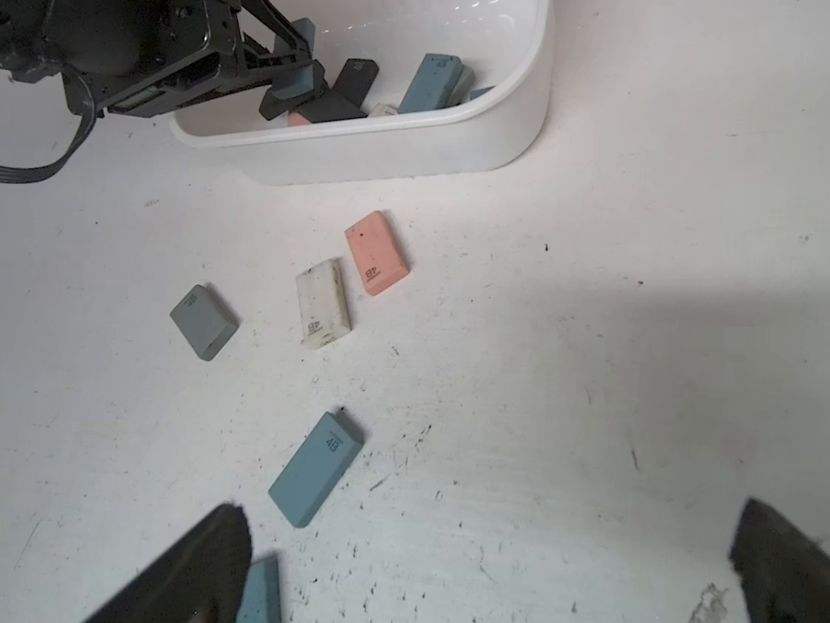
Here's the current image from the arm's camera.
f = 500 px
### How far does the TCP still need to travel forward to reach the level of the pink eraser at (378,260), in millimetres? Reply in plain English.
In the pointing direction, the distance still to close between the jaws and the pink eraser at (378,260) is 191mm.

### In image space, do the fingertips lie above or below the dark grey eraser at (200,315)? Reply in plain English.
In the picture, the fingertips are below the dark grey eraser at (200,315).

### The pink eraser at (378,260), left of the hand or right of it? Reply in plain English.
For alignment with the pink eraser at (378,260), the direction of travel is left.

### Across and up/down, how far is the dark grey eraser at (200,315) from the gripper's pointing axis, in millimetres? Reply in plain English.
To center the dark grey eraser at (200,315) on the tool axis, the gripper moves 181mm to the left and 88mm down.

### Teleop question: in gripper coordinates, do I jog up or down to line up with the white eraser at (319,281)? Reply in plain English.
In the gripper's own frame, the vertical direction toward the white eraser at (319,281) is down.

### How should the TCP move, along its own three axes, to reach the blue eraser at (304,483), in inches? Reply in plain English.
The fingertips will meet the blue eraser at (304,483) after a gripper-frame move of 3.6in to the left, 4.6in down and 4.2in forward.

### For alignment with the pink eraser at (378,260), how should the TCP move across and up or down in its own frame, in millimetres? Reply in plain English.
The sideways and vertical offset from the gripper's axis to the pink eraser at (378,260) is 65mm to the left and 48mm down.

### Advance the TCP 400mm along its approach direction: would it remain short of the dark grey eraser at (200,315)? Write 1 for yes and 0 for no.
0

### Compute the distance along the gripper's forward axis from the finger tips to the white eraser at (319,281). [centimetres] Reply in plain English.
In the gripper's forward direction, the gap from the tips to the white eraser at (319,281) measures 19.1cm.

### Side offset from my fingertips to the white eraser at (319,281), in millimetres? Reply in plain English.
The arm's lateral step to align the jaws with the white eraser at (319,281) is 101mm to the left.

